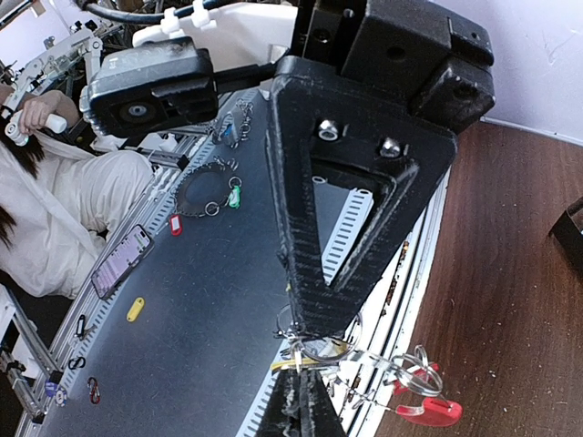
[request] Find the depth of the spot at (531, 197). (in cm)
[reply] Approximately 41.7 centimeters
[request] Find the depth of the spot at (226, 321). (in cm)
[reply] Approximately 43.5 centimeters
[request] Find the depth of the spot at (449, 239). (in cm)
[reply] Approximately 42.1 centimeters
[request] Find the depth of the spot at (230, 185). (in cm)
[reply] Approximately 58.3 centimeters
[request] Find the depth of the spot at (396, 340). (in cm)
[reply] Approximately 36.6 centimeters
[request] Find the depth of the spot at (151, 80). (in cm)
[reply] Approximately 9.1 centimeters
